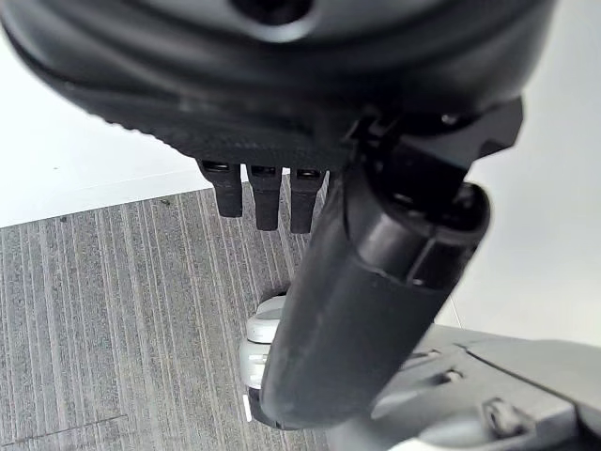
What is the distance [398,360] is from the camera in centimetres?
7.0

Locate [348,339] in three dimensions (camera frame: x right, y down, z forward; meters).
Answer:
(0.008, 0.024, 0.066)

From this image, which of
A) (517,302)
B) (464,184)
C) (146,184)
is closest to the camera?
(464,184)

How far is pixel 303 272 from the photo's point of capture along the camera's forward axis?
2.65 inches

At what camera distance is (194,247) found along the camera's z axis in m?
0.66

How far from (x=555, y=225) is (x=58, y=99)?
2.002 ft

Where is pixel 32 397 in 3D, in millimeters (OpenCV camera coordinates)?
(-582, 335, 582)

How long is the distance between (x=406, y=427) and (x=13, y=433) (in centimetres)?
88.4

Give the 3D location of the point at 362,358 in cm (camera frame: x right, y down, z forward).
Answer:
(1.2, 3.0, 7.0)

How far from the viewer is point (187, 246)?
661 millimetres

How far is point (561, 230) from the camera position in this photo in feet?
1.05

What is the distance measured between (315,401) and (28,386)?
0.82 metres

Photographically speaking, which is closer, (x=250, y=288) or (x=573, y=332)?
(x=573, y=332)

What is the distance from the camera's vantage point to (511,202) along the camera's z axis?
1.260 feet

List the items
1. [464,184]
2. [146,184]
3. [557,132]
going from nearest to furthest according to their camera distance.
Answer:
[464,184]
[557,132]
[146,184]

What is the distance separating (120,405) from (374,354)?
2.428 ft

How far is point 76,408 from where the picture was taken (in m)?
0.58

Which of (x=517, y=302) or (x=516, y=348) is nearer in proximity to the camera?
(x=516, y=348)

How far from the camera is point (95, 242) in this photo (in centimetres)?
64.2

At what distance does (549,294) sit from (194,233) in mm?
658

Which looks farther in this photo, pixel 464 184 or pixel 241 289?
pixel 241 289

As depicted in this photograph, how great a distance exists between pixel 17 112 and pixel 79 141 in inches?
3.18

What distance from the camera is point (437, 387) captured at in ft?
0.28
